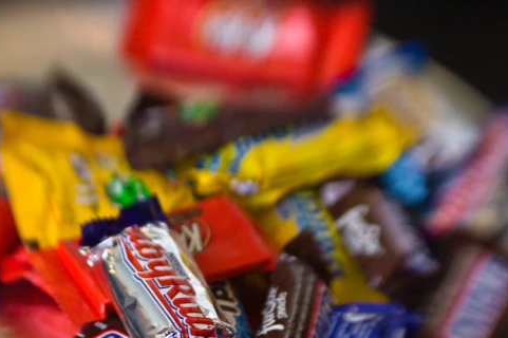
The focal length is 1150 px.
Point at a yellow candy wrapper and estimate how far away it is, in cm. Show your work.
Position in the image: (300, 157)
Edges: (188, 179), (414, 132)
Apparent size = √((414 − 188)² + (179 − 132)²) = 231 px
Real size ≈ 9.2 cm
Depth = focal length × real size / apparent size = 1150 × 9.2 / 231 = 45.8 cm
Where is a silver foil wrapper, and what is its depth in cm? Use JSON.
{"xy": [170, 307], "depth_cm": 38.2}
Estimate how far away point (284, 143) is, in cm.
45.6
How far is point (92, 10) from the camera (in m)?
0.566
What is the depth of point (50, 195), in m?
0.442
